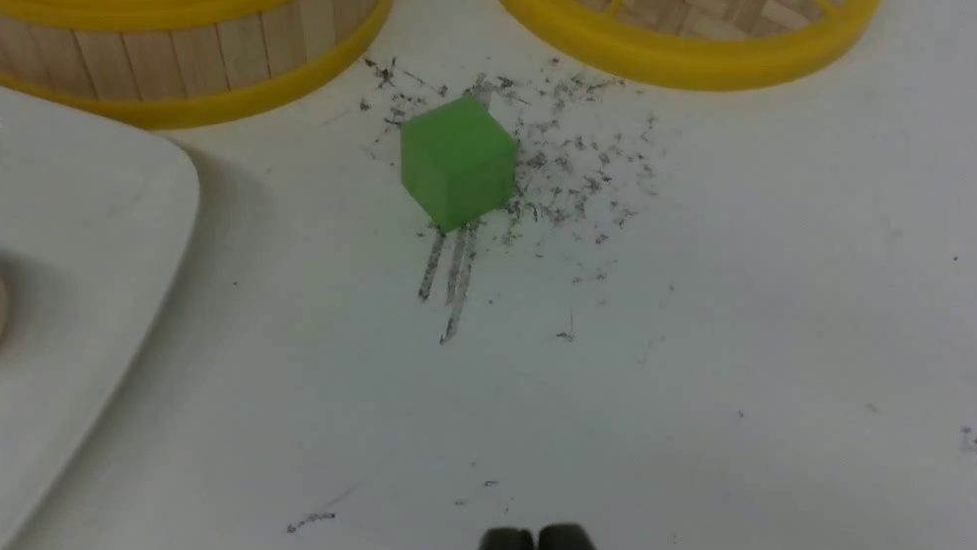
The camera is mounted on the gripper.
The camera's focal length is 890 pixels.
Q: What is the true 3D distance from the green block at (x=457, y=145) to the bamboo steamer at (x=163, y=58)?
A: 122mm.
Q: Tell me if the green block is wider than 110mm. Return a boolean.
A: False
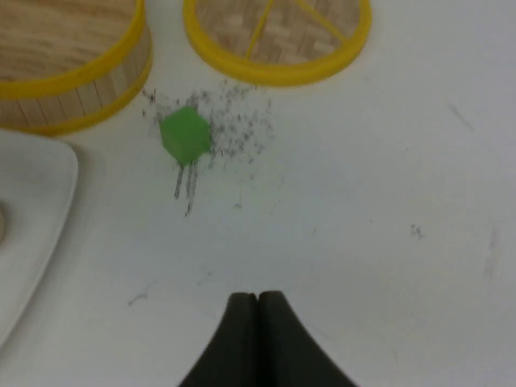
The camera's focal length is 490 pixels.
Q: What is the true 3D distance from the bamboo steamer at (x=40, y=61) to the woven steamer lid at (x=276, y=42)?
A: 247mm.
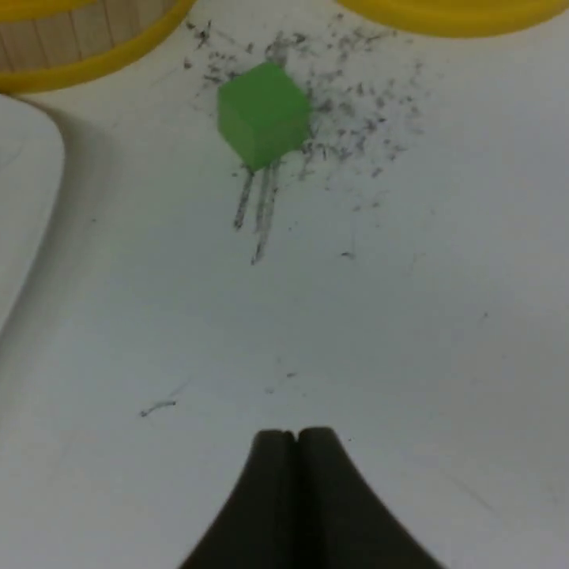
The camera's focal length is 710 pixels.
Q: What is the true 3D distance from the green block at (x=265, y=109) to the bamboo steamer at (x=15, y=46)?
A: 131mm.
